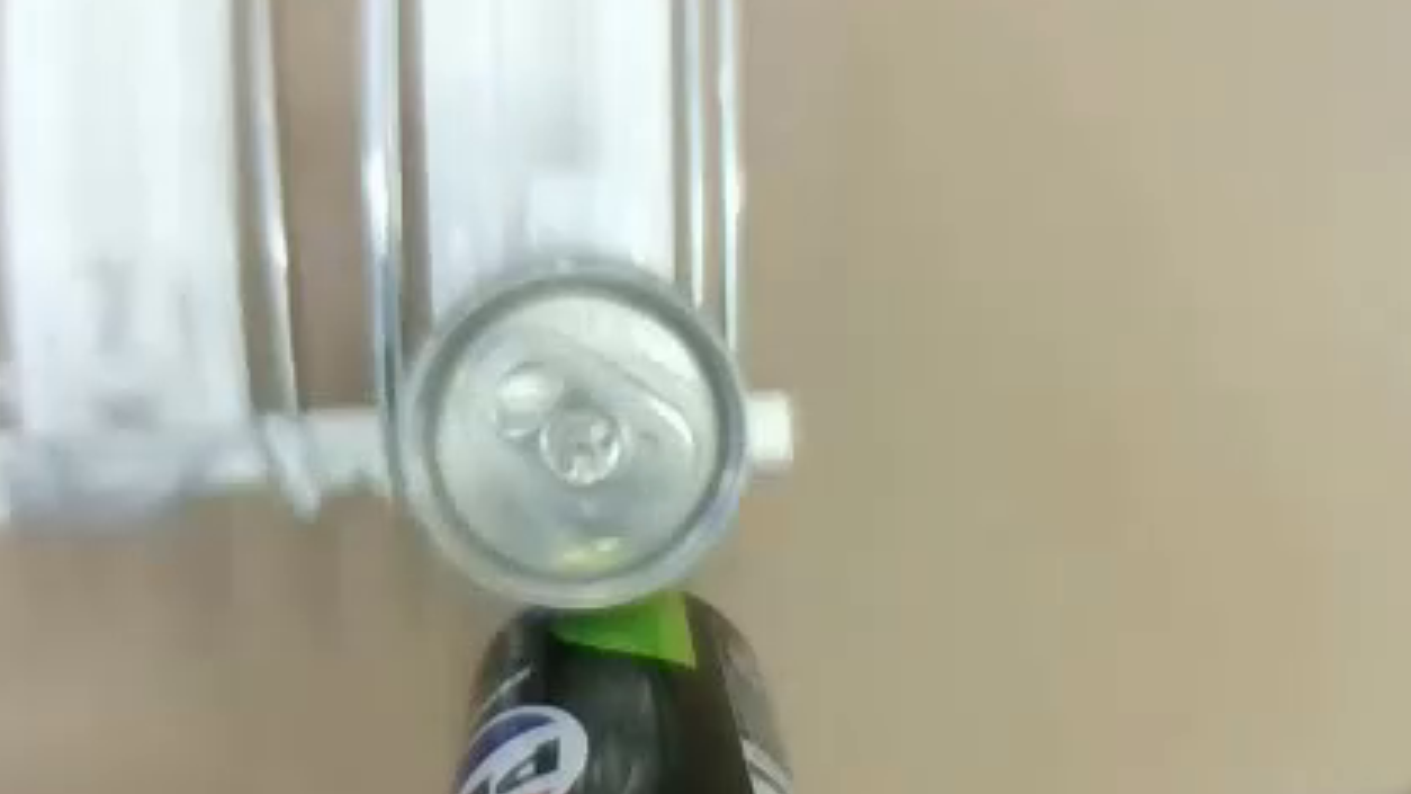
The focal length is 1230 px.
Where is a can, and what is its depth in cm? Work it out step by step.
Location: (572, 430)
Edges: (403, 437), (747, 437)
Apparent span = 747 - 403 = 344 px
Actual span ~ 5.4 cm
Distance = focal length * actual span / apparent span = 1230 * 5.4 / 344 = 19.3 cm
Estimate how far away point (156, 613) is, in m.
0.348
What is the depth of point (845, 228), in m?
0.327
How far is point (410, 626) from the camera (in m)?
0.355
